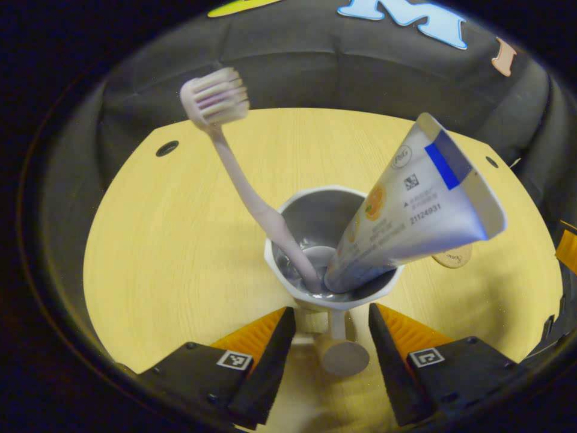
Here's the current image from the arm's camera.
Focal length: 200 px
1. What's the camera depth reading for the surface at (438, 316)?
14.8 cm
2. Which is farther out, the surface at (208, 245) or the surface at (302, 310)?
The surface at (208, 245)
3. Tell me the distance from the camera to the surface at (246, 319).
18.0 cm
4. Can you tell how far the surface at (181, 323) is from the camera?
17.6 cm
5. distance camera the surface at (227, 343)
8.4 cm
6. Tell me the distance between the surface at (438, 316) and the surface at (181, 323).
31.7 cm
